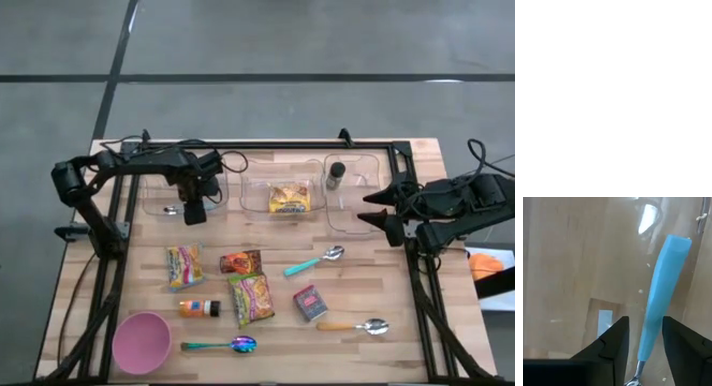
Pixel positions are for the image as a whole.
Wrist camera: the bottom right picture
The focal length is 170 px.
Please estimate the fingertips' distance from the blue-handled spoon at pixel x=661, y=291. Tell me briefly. From the fingertips, the distance to the blue-handled spoon at pixel x=661, y=291 comes to 22 mm.
